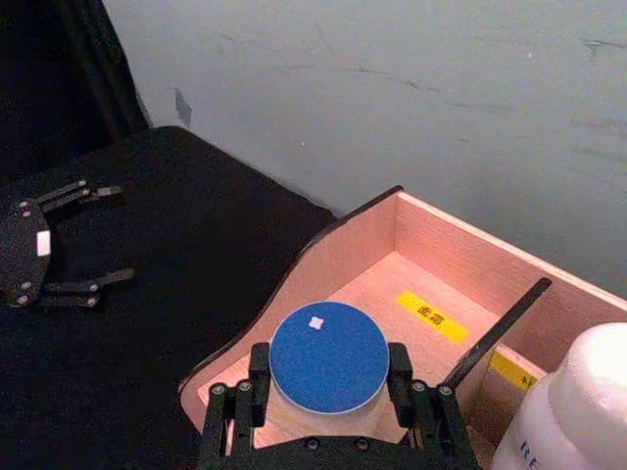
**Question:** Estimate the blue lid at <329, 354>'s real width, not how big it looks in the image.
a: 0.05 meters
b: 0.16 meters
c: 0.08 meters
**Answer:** a

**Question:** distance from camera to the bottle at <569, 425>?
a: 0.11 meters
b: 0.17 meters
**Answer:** a

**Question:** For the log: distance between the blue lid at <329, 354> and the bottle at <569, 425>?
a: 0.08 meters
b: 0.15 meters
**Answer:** a

